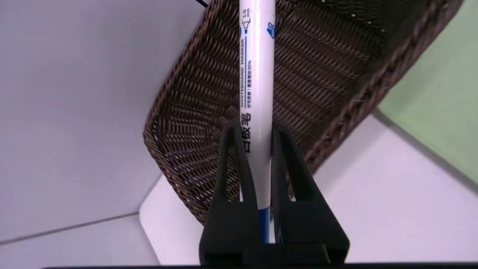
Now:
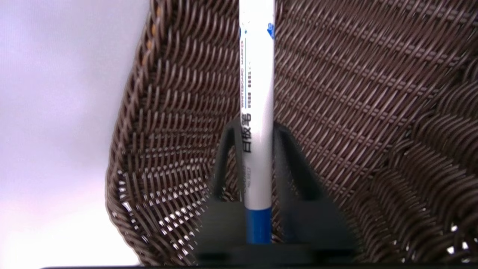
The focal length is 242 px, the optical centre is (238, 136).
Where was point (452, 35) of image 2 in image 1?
[353, 63]
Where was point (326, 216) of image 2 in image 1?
on the gripper
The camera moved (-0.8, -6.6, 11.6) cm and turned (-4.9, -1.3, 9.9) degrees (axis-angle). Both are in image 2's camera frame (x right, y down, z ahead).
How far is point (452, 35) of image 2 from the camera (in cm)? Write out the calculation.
Same point in image 1: (353, 63)
Lens distortion: small
With the camera's turn undone = (353, 63) rotated by (4.9, 1.3, -9.9) degrees = (347, 19)
Disparity in x = 347 − 452 = -105 px
Pixels from centre = 347 − 238 = 109 px
Depth = (focal length × move right − pixels from centre × move ahead) / disparity = (242 × (-0.8) − 109 × 11.6) / (-105) = (-193.6 − 1264.4) / (-105) = -1458 / (-105) = 13.9 cm
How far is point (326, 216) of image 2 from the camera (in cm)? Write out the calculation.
Same point in image 1: it moves with the camera, so can't triangulate
Depth by eye ≈ 9.9 cm
